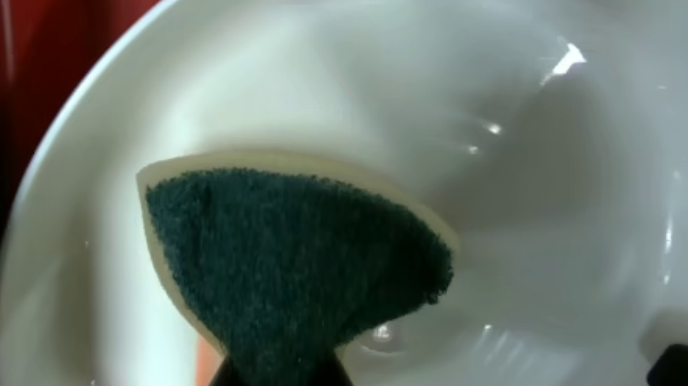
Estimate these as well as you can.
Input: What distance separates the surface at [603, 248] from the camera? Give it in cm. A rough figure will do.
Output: Depth: 14 centimetres.
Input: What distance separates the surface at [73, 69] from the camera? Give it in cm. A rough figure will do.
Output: Depth: 10 centimetres.
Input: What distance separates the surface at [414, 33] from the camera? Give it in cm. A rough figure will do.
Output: Depth: 11 centimetres.
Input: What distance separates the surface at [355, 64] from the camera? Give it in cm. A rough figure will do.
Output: Depth: 11 centimetres.
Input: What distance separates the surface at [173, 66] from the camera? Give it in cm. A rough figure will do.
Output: Depth: 10 centimetres.
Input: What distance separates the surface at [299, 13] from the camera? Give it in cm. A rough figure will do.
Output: Depth: 10 centimetres.
